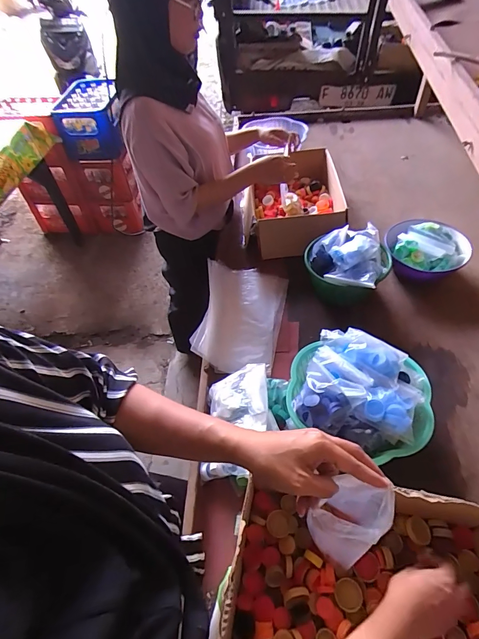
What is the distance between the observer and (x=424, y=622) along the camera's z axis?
42.2 centimetres

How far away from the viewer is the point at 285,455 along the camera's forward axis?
0.351m

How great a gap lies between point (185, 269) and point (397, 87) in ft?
6.312

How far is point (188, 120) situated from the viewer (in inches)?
31.88

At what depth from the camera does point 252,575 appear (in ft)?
1.764

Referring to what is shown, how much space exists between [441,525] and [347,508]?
0.742ft

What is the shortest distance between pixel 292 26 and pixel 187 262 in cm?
176.7

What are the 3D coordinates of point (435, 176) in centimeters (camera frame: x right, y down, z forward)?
(67.0, -48.8, 119.6)

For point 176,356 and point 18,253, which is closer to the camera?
point 176,356

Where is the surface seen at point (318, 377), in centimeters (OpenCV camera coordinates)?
(14.3, 10.6, 63.6)

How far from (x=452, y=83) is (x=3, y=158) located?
1.631 meters

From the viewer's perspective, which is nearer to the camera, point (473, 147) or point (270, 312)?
point (473, 147)

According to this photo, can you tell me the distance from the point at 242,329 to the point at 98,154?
1547mm

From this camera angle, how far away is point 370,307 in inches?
34.48

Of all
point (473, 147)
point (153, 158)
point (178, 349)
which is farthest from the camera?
point (178, 349)

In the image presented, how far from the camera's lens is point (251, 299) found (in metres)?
0.915

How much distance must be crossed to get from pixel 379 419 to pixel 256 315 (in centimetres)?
39.1

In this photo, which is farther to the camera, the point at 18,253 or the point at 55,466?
the point at 18,253

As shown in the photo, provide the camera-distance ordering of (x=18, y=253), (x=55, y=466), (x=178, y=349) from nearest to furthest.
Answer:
(x=55, y=466) < (x=178, y=349) < (x=18, y=253)

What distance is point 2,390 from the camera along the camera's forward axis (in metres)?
0.254

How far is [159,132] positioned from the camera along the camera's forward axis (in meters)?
0.781

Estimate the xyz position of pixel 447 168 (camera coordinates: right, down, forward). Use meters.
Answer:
(0.710, -0.518, 1.196)

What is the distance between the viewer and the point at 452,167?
1183 mm
